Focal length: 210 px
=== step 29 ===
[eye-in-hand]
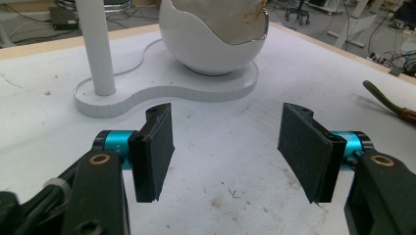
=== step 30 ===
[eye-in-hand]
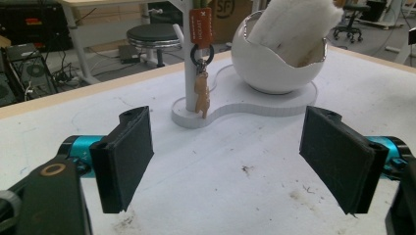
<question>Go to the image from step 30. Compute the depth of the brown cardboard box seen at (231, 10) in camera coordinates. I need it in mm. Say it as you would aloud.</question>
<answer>two thousand five hundred seventy-eight millimetres</answer>
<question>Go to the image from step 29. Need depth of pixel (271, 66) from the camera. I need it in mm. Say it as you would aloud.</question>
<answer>three hundred seventy millimetres</answer>
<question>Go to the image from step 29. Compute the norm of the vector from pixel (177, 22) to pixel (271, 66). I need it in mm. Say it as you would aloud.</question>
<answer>two hundred three millimetres</answer>
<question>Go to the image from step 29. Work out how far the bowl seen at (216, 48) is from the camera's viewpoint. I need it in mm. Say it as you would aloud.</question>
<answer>two hundred twenty-eight millimetres</answer>
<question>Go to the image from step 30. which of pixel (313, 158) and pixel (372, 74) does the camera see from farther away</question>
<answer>pixel (372, 74)</answer>
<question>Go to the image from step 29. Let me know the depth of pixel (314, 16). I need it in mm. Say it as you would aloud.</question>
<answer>three thousand seven hundred twenty-seven millimetres</answer>
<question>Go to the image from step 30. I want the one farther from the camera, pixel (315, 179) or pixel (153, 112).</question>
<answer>pixel (153, 112)</answer>
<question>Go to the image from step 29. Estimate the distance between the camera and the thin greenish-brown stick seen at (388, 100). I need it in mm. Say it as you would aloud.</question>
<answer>three hundred eighteen millimetres</answer>
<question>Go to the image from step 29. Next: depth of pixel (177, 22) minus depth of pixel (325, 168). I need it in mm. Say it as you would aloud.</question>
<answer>one hundred forty-nine millimetres</answer>
